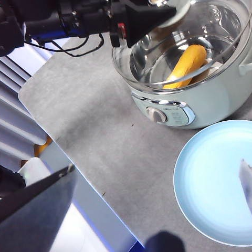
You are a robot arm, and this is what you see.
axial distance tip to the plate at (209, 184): 21.8 centimetres
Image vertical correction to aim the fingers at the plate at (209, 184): Down
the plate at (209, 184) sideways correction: Right: 8.3 centimetres
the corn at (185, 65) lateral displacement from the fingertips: Right: 4.7 centimetres
